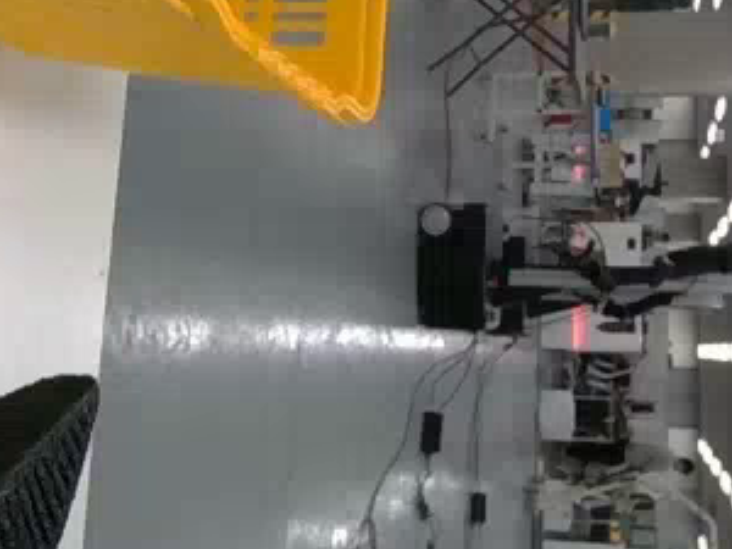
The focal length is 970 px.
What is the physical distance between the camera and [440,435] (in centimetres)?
494.4

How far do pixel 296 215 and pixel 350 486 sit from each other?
114.5 centimetres

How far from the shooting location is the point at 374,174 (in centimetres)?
383.1

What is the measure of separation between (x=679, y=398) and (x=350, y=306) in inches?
232.04

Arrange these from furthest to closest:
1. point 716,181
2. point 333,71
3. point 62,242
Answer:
point 716,181, point 62,242, point 333,71

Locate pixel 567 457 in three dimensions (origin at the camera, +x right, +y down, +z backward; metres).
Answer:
(1.799, 1.620, -8.654)

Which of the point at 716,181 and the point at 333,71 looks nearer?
the point at 333,71

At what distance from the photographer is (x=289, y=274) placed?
9.743 feet

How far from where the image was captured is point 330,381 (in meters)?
3.402

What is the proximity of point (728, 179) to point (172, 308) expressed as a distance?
716.5 centimetres

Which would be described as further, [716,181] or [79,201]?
[716,181]

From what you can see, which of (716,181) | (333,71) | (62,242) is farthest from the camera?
(716,181)

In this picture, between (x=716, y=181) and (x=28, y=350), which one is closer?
(x=28, y=350)

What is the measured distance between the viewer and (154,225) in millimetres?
2171

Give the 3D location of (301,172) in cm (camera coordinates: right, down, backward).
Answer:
(-19.8, -32.5, -303.0)

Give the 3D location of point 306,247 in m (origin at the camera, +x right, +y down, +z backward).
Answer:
(-0.185, -0.091, -3.105)

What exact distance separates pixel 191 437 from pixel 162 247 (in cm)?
48.3

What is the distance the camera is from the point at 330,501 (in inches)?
134.60

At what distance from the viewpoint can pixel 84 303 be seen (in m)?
0.605

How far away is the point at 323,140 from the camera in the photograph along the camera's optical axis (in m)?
3.226

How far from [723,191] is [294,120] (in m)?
6.392

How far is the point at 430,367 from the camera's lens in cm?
492.4

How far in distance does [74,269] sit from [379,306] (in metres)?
3.392
